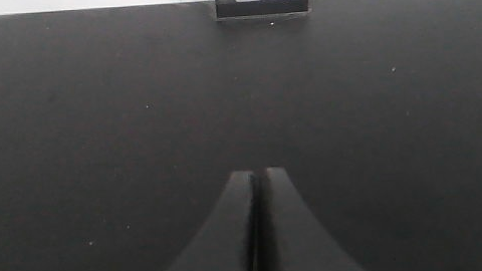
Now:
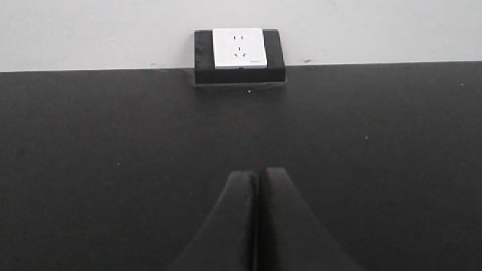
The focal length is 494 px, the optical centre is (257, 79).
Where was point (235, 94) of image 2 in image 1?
[257, 28]
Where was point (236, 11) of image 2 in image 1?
out of view
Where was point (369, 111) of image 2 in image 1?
[395, 41]
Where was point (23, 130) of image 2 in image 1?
[52, 75]
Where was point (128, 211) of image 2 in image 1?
[157, 155]
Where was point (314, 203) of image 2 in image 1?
[339, 142]
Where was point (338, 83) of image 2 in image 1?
[364, 11]
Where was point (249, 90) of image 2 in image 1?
[272, 23]
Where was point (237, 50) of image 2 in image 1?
out of view
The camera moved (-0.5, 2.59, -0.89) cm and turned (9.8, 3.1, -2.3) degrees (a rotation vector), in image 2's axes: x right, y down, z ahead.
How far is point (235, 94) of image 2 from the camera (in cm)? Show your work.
Same point in image 1: (257, 28)
Lens distortion: small
Without the rotation = (257, 28) rotated by (-9.8, -3.1, 2.3) degrees = (231, 112)
Parallax in y = 112 - 94 = 18 px
Pixels from centre = 112 - 79 = 33 px
Depth = (focal length · move down - pixels from centre · move ahead) / parallax = (494 · 2.59 - 33 · (-0.89)) / 18 = (1279.46 - (-29.37)) / 18 = 1308.83 / 18 = 72.7 cm
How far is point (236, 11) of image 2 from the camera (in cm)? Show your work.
Same point in image 1: out of view, so can't triangulate
Depth by eye ≈ 84.5 cm
